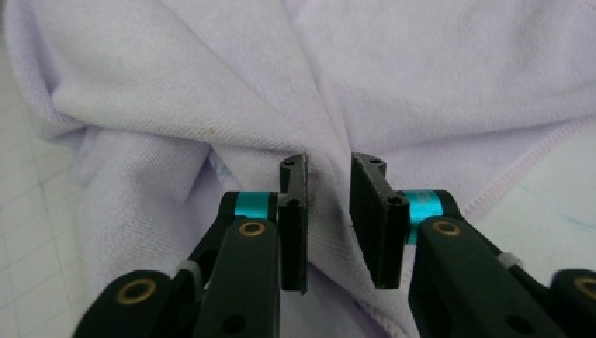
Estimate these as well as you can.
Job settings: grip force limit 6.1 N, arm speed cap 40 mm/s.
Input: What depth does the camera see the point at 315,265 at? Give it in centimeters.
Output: 10.9 centimeters.
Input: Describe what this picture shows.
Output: A black two-jaw gripper with shiny blue-green bands is held open over a crumpled pale lavender cloth on a light surface with faint grid lines.
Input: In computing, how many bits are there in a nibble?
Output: Four bits
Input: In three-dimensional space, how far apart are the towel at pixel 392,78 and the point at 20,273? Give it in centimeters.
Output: 22.1 centimeters.
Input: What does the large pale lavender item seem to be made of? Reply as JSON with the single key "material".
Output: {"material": "fabric"}
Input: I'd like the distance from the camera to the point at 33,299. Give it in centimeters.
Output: 14.5 centimeters.
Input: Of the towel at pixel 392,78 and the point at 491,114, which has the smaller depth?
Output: The point at 491,114.
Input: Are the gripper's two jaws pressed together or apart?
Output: Apart, with a gap
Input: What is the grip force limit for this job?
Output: The grip force limit is 6.1 N.
